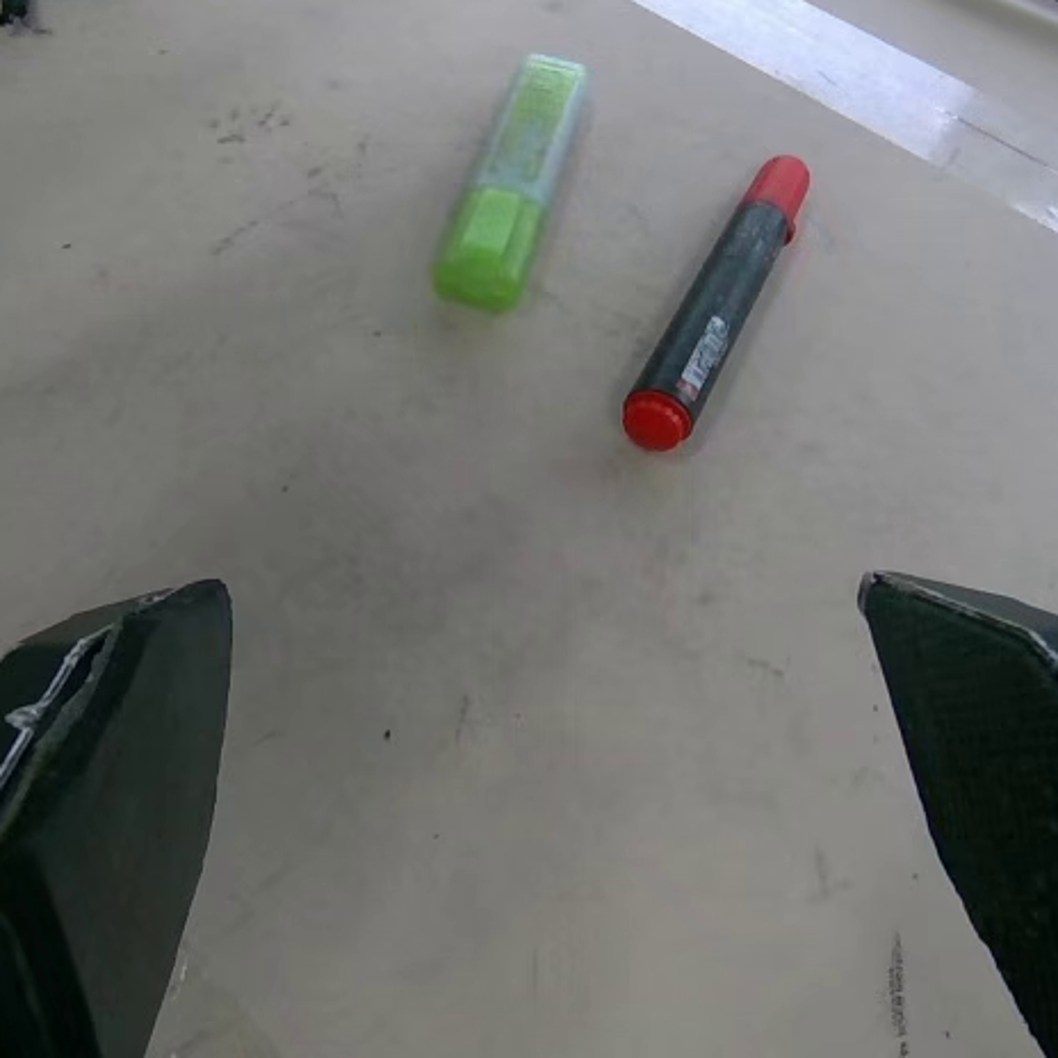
the highlighter, width
In centimeters, please. 2.2
If I'm looking through this camera, how far away is the highlighter? In centimeters, please. 22.7
